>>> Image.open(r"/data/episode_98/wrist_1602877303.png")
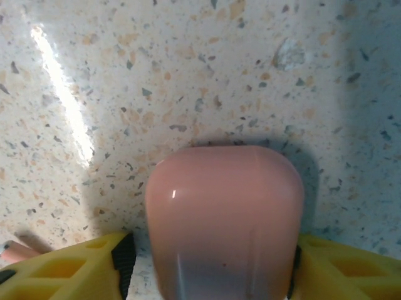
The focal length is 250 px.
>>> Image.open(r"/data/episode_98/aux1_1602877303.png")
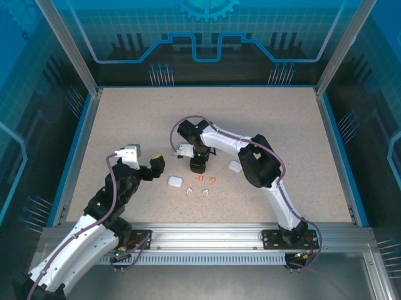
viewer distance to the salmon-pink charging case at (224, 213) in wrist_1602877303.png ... 6.2 centimetres
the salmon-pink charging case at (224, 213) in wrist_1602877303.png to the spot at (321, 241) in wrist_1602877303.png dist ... 3.9 centimetres
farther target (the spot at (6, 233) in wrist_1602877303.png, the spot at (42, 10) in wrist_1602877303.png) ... the spot at (6, 233) in wrist_1602877303.png
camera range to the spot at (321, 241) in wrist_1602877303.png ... 7.8 centimetres
